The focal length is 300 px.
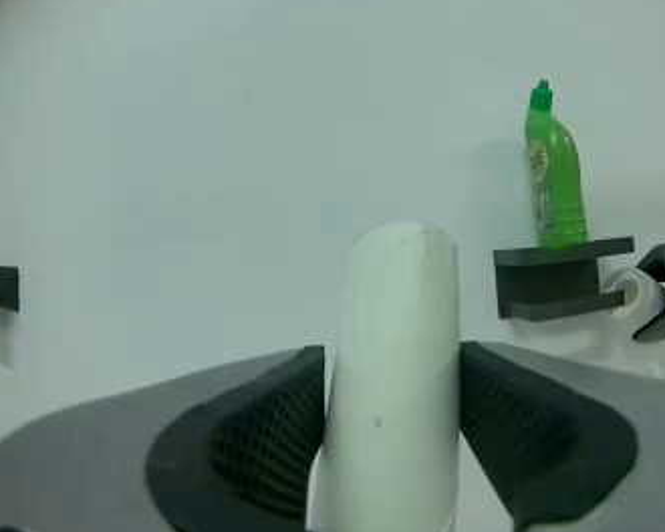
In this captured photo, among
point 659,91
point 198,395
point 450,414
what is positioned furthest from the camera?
point 659,91

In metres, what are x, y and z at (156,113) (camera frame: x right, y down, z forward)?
(-0.343, -0.267, 0.498)

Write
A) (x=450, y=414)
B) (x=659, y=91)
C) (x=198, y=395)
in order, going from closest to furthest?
1. (x=198, y=395)
2. (x=450, y=414)
3. (x=659, y=91)

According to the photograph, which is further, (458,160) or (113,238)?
(113,238)

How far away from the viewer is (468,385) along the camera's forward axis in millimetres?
104

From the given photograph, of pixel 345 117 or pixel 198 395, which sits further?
pixel 345 117

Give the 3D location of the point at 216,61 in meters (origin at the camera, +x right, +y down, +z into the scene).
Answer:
(-0.230, -0.364, 0.475)

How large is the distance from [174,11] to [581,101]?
2.790 feet

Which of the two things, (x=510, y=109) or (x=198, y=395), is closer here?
(x=198, y=395)

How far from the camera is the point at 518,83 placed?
1.218ft

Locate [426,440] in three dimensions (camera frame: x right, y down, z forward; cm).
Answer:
(3.0, 6.3, 10.1)

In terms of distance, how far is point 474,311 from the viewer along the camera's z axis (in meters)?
0.40

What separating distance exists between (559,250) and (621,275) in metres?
0.14

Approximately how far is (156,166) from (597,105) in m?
0.78

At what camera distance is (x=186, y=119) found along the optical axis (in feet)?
1.59

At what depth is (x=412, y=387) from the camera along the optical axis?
0.10m

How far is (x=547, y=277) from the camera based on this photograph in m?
0.37

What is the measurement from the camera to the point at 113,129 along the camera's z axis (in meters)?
0.52

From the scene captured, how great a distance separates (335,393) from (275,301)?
350mm

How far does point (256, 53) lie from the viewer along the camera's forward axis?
45.9 centimetres

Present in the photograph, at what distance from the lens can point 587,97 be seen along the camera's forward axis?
1.133 feet

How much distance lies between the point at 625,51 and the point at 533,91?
32.0 centimetres

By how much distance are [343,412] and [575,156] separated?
1.287 feet
